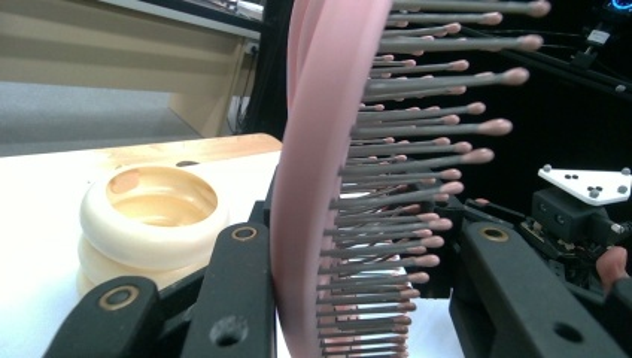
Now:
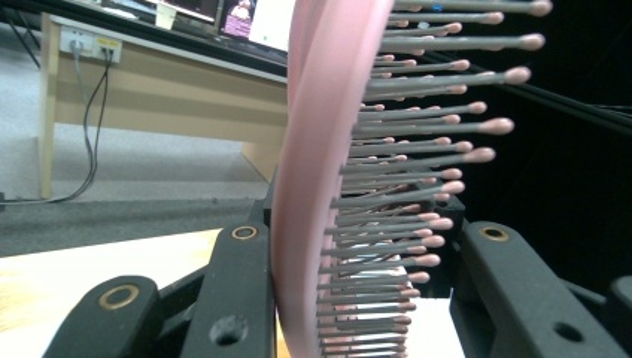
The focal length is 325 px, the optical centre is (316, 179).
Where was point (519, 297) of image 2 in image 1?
on the gripper
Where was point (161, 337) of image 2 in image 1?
on the gripper
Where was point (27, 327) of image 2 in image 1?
out of view
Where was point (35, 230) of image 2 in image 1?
out of view
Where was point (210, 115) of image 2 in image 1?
[124, 64]
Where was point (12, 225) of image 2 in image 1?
out of view
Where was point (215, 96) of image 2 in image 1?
[125, 42]
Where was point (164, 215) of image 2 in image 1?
hidden
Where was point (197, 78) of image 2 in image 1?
[100, 21]
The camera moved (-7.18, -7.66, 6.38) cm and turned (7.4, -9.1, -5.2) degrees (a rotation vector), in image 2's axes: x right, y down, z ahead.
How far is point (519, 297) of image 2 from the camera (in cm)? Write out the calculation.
Same point in image 1: it moves with the camera, so can't triangulate
Depth by eye ≈ 5.5 cm
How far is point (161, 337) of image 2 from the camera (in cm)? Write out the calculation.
Same point in image 1: it moves with the camera, so can't triangulate
Depth by eye ≈ 5.9 cm
